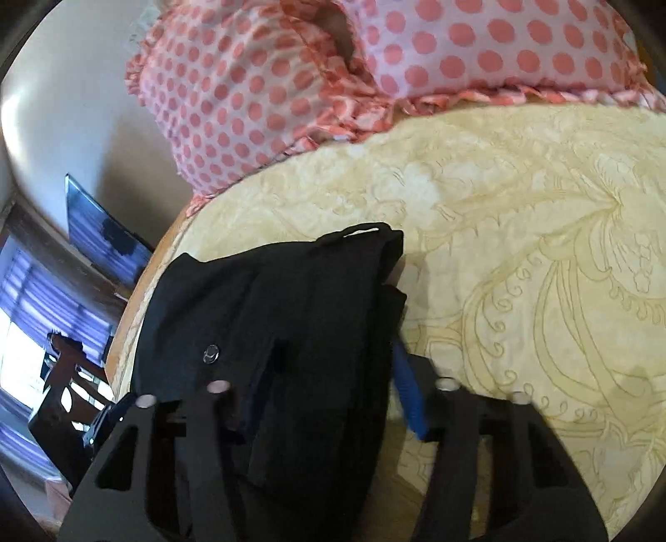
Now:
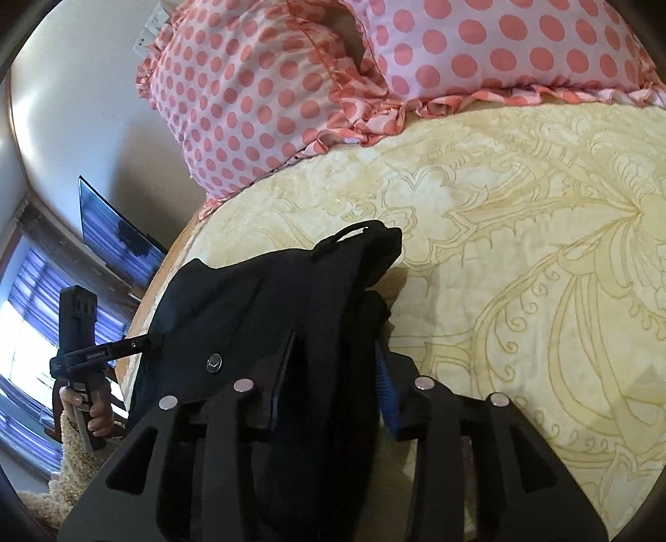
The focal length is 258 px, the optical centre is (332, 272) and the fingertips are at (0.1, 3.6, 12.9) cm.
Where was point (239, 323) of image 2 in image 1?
[234, 316]
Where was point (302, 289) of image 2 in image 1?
[302, 283]
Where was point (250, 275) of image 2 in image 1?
[243, 269]
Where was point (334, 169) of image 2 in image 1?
[323, 164]
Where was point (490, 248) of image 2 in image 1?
[476, 237]
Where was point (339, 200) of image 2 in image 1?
[329, 194]
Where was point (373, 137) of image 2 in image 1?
[362, 134]
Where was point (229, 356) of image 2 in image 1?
[226, 348]
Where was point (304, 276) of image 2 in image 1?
[303, 270]
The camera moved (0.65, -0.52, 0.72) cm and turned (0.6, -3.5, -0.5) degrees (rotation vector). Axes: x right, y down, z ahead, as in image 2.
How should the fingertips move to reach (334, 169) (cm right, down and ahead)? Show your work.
Same point in image 1: (323, 164)
Lens distortion: small
Corrected for the turn = (323, 164) rotated by (-0.6, 3.5, 0.5) degrees = (340, 167)
Parallax in x = 340 − 334 = 6 px, too small to triangulate
Depth ≈ 27.6 cm
Right of the camera ≈ 0.2 cm
Down from the camera ≈ -11.7 cm
Offset = (right, down, depth) − fingertips = (0.2, -11.7, 27.6) − (0.1, 3.6, 12.9) = (0.1, -15.3, 14.7) cm
Between the fingers? no
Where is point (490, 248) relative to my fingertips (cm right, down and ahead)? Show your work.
Same point in image 1: (476, 237)
Lens distortion: too large to triangulate
Depth ≈ 11.6 cm
Right of the camera ≈ 8.2 cm
Down from the camera ≈ -1.2 cm
Offset = (right, down, depth) − fingertips = (8.2, -1.2, 11.6) − (0.1, 3.6, 12.9) = (8.1, -4.8, -1.3) cm
Between the fingers? no
